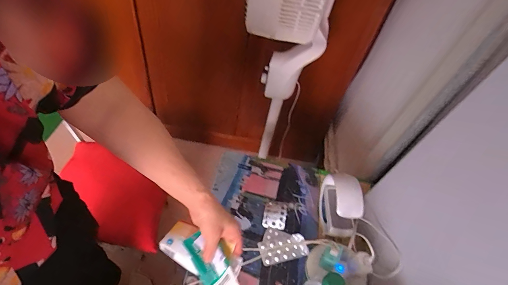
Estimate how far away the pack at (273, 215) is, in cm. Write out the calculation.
Endpoints: (277, 201), (272, 228)
Physical span: about 7.3 cm
Span in the image = sqrt((277 - 272)^2 + (228 - 201)^2) = 27 px
Focal length: about 290 px
Depth = focal length * physical span / span in the image = 290 * 7.3 / 27 = 78.4 cm
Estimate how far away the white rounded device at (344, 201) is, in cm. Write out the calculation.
Endpoints: (340, 173), (340, 238)
Physical span: about 16.0 cm
Span in the image = 238 - 173 = 65 px
Depth = focal length * physical span / span in the image = 290 * 16.0 / 65 = 71.4 cm
